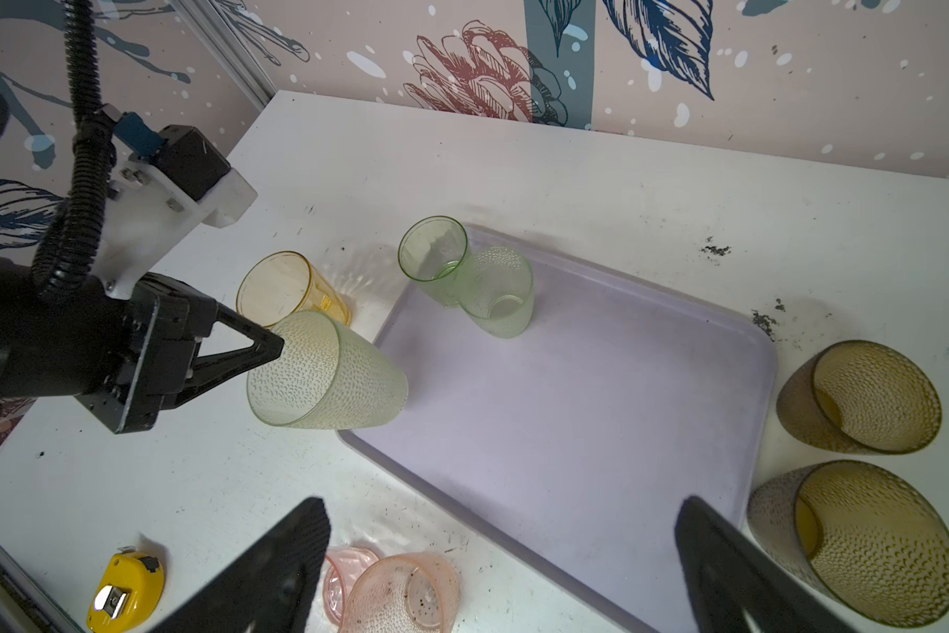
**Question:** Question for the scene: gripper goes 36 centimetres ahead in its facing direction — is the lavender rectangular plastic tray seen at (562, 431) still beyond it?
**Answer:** No.

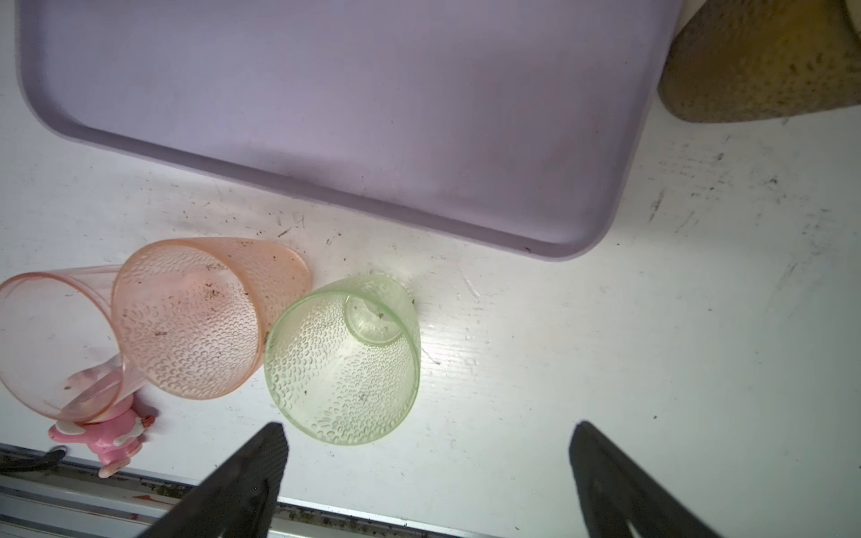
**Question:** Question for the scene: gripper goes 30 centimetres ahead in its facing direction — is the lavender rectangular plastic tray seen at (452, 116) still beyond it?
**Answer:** No.

